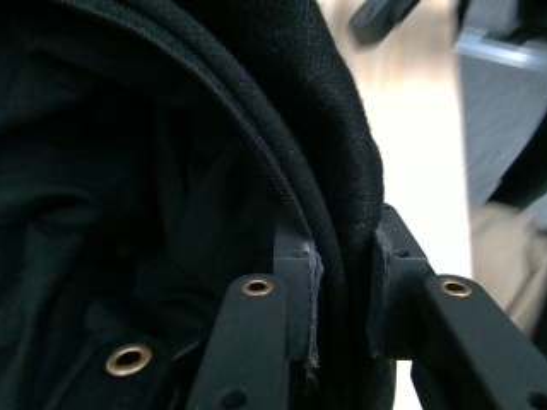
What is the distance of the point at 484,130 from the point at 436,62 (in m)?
0.991

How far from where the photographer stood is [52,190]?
0.566ft

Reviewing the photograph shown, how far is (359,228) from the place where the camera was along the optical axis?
0.273 feet

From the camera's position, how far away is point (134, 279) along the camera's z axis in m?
0.197

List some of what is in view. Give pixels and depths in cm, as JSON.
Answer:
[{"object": "black hat", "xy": [341, 154], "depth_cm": 8.1}]

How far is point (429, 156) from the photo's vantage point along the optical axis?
0.847ft

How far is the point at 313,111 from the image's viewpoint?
0.080 meters

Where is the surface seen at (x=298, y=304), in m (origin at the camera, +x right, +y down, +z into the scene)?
(0.005, 0.020, 0.075)

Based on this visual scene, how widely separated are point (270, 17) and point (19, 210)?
0.155 meters

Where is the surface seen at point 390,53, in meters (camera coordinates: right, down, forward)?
(0.096, -0.124, 0.296)

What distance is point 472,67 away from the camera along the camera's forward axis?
3.988ft

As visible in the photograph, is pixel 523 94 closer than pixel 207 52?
No

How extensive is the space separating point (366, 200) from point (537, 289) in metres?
0.321

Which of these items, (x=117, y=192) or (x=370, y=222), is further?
(x=117, y=192)

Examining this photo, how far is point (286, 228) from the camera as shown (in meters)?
0.088

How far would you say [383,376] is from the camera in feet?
0.289

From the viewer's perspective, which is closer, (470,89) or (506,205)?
(506,205)

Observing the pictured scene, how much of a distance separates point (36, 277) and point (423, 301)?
0.591 feet
